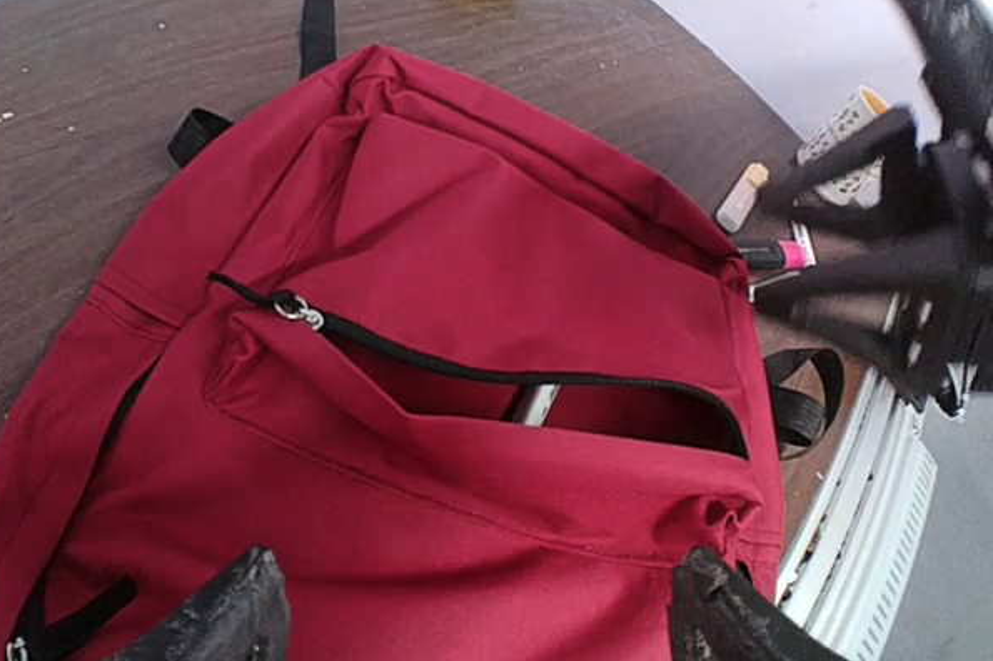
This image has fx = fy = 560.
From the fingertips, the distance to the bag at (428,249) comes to seventeen centimetres.
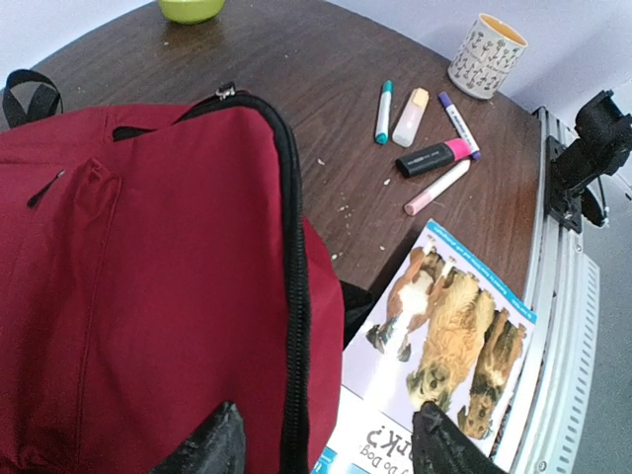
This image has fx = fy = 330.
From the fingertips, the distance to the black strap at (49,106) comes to thirty-six centimetres.
